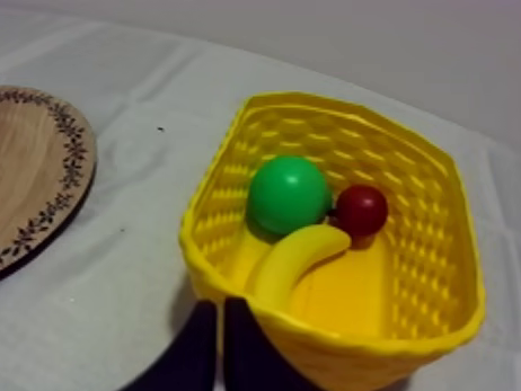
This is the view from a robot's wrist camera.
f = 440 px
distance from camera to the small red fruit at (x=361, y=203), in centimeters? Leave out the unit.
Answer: 36.0
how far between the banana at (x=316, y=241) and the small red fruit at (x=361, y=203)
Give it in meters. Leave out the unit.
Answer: 0.055
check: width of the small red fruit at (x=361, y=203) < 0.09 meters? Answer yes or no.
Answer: Yes
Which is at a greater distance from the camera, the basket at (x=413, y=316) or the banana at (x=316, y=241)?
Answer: banana
